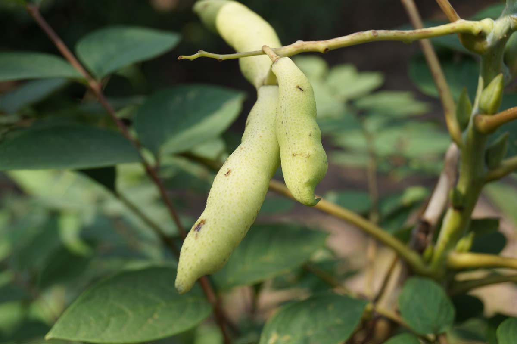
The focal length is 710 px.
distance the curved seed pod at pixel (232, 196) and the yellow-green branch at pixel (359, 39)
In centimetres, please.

6.1cm

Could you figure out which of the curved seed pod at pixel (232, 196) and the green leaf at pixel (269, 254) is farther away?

the green leaf

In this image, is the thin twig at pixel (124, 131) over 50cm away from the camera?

nope

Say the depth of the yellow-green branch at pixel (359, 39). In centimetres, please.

21.7cm

